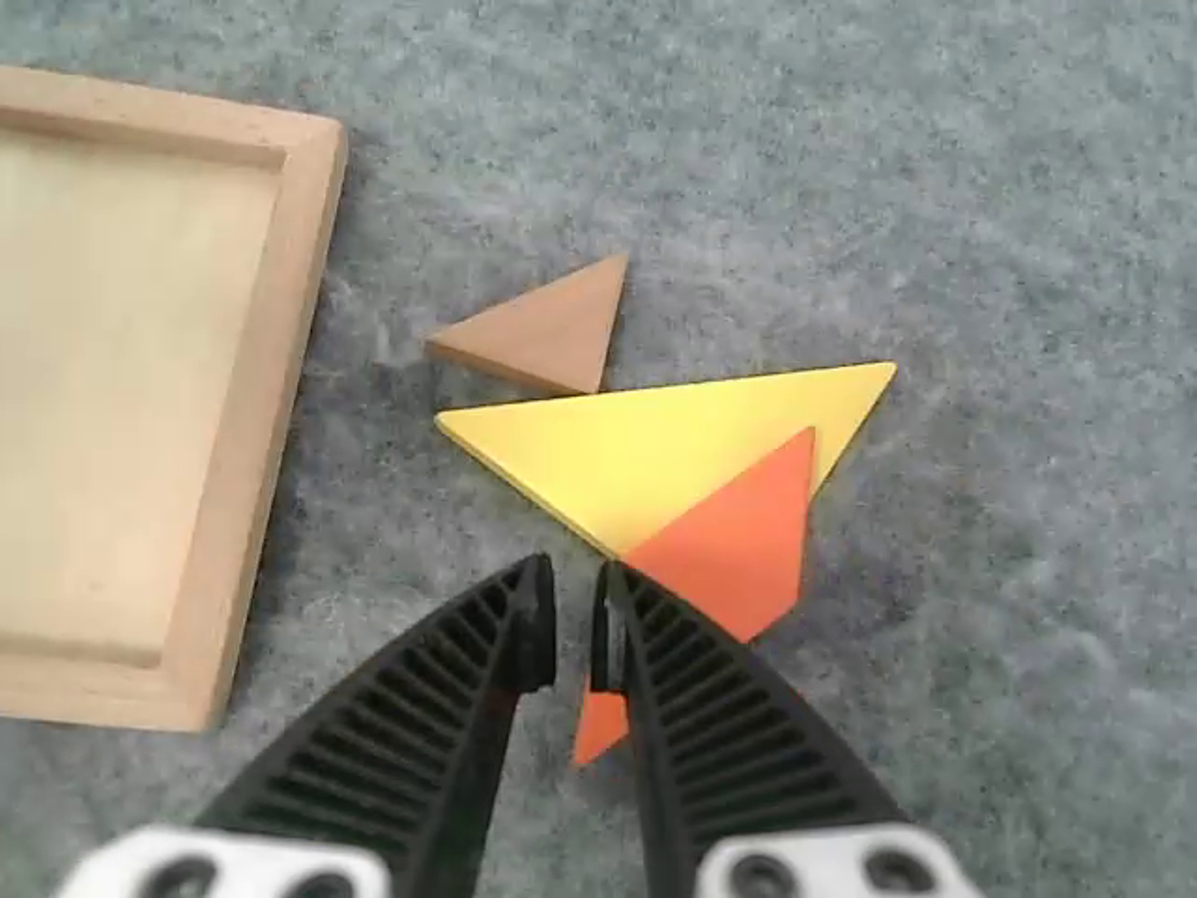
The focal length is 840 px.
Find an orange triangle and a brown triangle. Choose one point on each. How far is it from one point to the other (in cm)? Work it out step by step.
Orange triangle: pixel (739, 545), depth ≈ 15.4 cm
Brown triangle: pixel (545, 337), depth ≈ 16.7 cm
Difference across the image ≈ 5.4 cm
Depth difference = 16.7 - 15.4 = 1.3 cm
Total distance = √(difference across the image² + depth difference²) = √(5.4² + 1.3²) = 5.6 cm
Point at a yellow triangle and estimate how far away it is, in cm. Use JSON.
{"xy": [646, 449], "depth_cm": 16.4}
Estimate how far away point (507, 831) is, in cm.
14.8
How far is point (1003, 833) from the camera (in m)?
0.160
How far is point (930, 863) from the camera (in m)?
0.073
